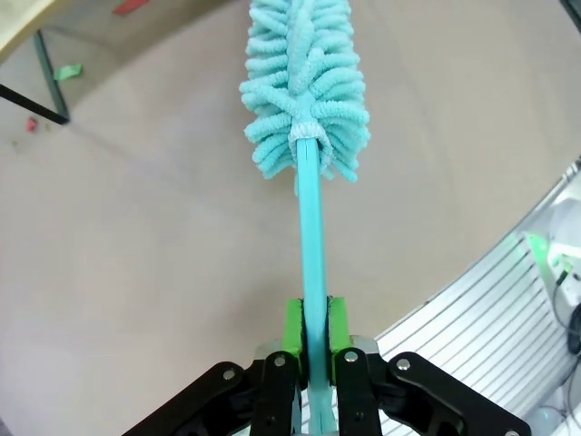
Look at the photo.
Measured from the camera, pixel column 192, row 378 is 32.1 cm away.
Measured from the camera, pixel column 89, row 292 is 31.0 cm away.
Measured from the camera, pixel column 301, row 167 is 13.9 cm away.
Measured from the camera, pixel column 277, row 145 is 15.0 cm away.
